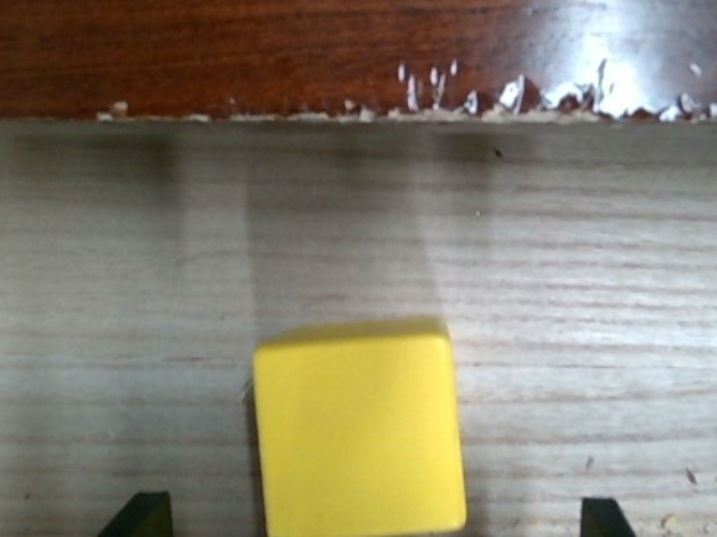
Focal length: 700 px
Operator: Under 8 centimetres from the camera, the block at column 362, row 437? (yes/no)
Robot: no
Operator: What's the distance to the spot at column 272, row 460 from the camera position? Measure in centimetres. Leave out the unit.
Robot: 17.3
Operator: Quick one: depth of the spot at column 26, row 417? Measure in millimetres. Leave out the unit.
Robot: 229
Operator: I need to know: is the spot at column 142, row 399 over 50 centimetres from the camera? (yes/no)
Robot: no
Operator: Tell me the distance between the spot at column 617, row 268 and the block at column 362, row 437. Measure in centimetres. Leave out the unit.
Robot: 9.8
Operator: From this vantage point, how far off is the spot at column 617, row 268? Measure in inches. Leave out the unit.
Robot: 8.3
